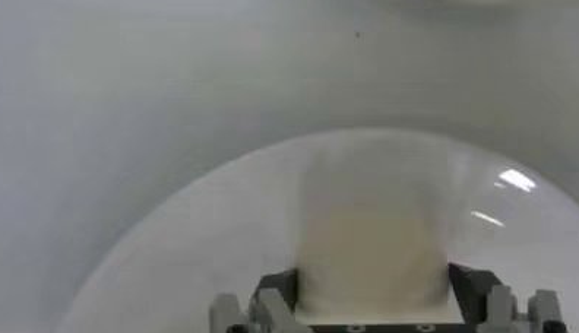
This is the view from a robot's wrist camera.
Question: At what distance from the camera does the surface at (361, 79) appear? No need to be exact. Tell me briefly.
Answer: Roughly 242 millimeters from the viewpoint.

Question: If I'm looking through this camera, how far away is the surface at (221, 161)? No need to be exact. Tell me briefly.
Answer: Roughly 243 millimeters from the viewpoint.

Question: How far back from the lens is the surface at (377, 174)? No need to be exact. Tell me briefly.
Answer: Roughly 224 millimeters from the viewpoint.

Question: How far from the camera would you say the surface at (243, 149) is? No need to be exact. Tell me briefly.
Answer: Maybe 243 millimeters.

Question: Between the surface at (377, 174) and the surface at (243, 190), how far is it? No need to be exact. Tell me briefly.
Answer: Looks like 62 millimeters.

Question: Does the surface at (243, 190) lie beyond 500 millimeters of the camera?
Answer: No.

Question: Where along the depth axis is the surface at (60, 50), counting from the camera? No need to be exact. Answer in a sentence.
Answer: The camera is 245 millimeters from the surface at (60, 50).

